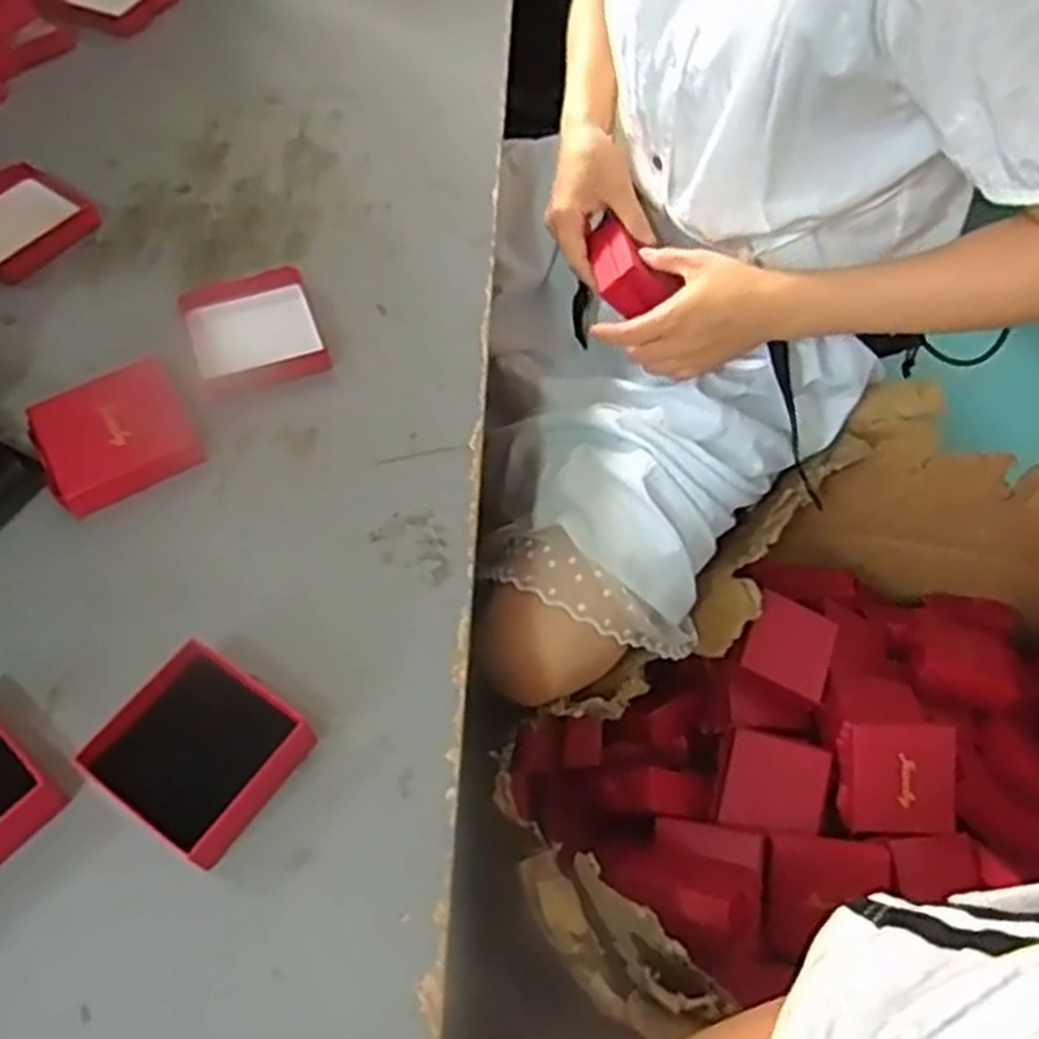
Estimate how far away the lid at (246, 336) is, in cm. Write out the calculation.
Edge pixels: (191, 348), (315, 318)
Physical size ≈ 9.4 cm
Size in the image = √((315 - 191)² + (348 - 318)²) = 128 px
Focal length ≈ 900 px
Distance from the camera = focal length × physical size / size in the image = 900 × 9.4 / 128 = 66.1 cm
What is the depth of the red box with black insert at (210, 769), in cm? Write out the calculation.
Edge pixels: (255, 678), (137, 818)
Physical size ≈ 9.9 cm
Size in the image = √((255 - 137)² + (818 - 678)²) = 183 px
Distance from the camera = focal length × physical size / size in the image = 900 × 9.9 / 183 = 48.7 cm
